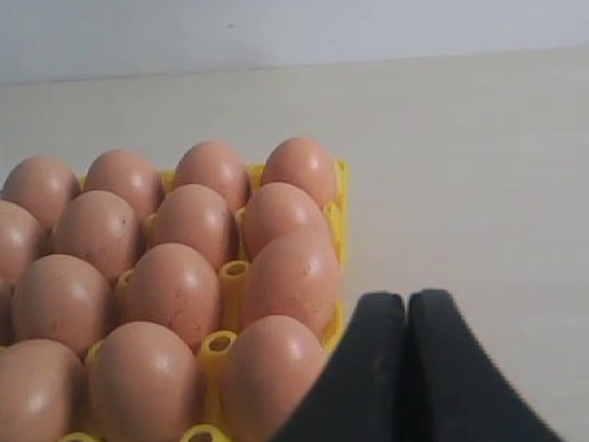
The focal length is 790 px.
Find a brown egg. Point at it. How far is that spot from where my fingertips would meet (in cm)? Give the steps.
Where the fingertips would meet: pixel (404, 352), depth ≈ 12.0 cm
Brown egg: pixel (143, 373), depth ≈ 30.2 cm
Forward = object depth − fingertip depth = 30.2 − 12.0 = 18.2 cm
Right of the fingertips ≈ -9.7 cm
Down from the fingertips ≈ 5.9 cm
Distance = √(forward² + right² + down²) = √(18.2² + (-9.7)² + 5.9²) = 21.5 cm
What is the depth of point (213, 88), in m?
0.676
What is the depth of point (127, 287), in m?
0.351
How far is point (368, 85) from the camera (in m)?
0.661
